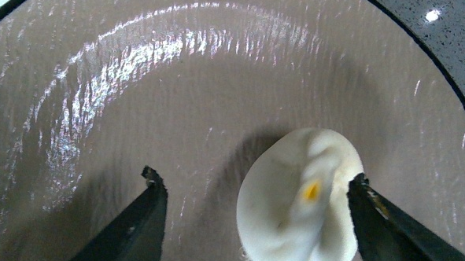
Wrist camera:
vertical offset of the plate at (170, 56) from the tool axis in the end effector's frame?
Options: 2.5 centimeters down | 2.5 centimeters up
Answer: 2.5 centimeters up
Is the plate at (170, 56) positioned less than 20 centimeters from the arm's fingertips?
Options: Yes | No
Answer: Yes
